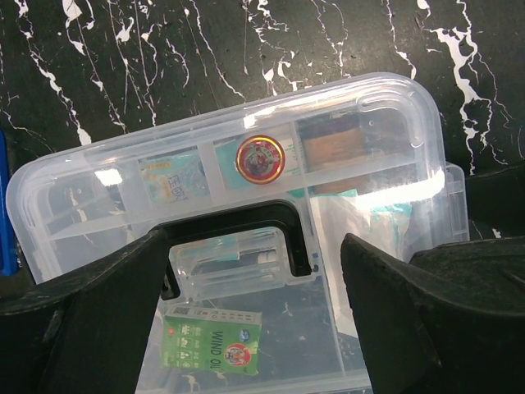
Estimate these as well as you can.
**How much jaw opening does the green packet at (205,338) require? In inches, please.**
about 2.1 in

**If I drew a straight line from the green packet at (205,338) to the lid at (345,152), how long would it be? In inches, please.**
about 4.9 in

